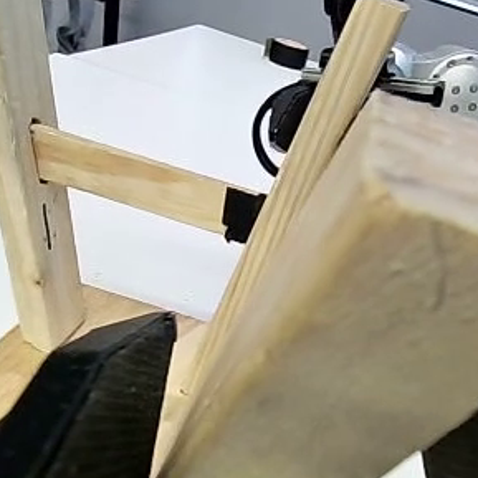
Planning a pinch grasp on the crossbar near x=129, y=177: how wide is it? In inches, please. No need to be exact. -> It's about 1 inch across.
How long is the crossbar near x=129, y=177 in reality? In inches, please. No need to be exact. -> Around 4 inches, longest side.
